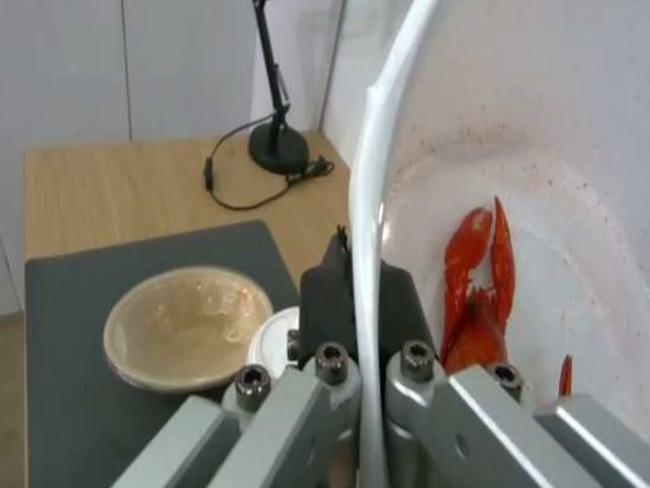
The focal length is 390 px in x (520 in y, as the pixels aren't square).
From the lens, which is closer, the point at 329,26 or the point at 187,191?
the point at 187,191

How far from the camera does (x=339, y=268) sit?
13.4cm

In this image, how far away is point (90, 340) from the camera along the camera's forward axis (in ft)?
1.75

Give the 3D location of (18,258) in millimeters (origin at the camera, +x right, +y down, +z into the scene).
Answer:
(-1023, 37, 1263)

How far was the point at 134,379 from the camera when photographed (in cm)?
44.3

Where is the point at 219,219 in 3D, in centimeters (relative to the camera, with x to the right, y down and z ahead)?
(-20.5, -3.5, 74.9)

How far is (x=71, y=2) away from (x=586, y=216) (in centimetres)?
122.3

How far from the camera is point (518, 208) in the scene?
192 mm

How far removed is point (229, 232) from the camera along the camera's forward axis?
73.2 cm

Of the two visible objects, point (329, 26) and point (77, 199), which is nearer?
point (77, 199)

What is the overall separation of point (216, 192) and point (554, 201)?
0.69m

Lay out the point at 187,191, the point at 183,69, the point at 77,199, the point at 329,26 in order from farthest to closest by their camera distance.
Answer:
the point at 183,69, the point at 329,26, the point at 187,191, the point at 77,199

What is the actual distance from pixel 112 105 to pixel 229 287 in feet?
2.86

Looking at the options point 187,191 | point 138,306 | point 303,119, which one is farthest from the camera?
point 303,119

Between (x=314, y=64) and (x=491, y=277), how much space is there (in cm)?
92.6

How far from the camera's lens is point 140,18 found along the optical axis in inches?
43.31

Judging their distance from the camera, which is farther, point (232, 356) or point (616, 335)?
point (232, 356)

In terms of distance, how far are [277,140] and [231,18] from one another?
47.8 centimetres

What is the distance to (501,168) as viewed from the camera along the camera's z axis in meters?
0.19

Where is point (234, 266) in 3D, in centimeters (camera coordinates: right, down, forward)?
(-16.0, 3.1, 68.3)

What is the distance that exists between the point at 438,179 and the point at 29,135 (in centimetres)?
131.6

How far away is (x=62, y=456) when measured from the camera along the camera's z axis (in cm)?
43.8

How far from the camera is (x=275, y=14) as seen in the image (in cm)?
119.1
